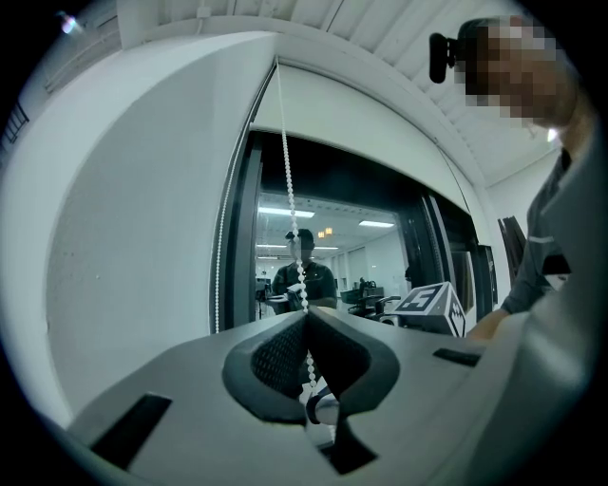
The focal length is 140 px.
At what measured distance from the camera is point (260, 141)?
0.363 m

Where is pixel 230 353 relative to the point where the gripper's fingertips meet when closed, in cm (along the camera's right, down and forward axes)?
(-4.0, -0.5, -6.1)

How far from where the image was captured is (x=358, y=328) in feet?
0.222

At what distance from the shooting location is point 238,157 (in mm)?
292

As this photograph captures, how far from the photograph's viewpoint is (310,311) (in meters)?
0.096

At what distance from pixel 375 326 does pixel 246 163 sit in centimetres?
40.7

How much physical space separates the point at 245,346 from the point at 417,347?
7.7 cm

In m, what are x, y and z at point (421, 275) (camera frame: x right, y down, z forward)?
(0.554, 0.162, 0.559)

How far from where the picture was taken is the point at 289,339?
76mm

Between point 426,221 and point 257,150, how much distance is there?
0.761 metres

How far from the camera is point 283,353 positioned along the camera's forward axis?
70mm

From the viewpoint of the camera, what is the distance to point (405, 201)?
668 mm

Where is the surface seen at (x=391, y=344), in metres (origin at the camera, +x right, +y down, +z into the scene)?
(0.040, 0.047, 0.051)

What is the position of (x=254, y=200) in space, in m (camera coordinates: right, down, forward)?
(-0.116, -0.094, 0.312)

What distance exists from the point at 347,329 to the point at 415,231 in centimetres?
76.2

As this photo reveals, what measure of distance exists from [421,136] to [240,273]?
60.16 inches

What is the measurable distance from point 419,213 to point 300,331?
0.793 meters

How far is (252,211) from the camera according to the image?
30.5cm

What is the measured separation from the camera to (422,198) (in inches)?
22.87
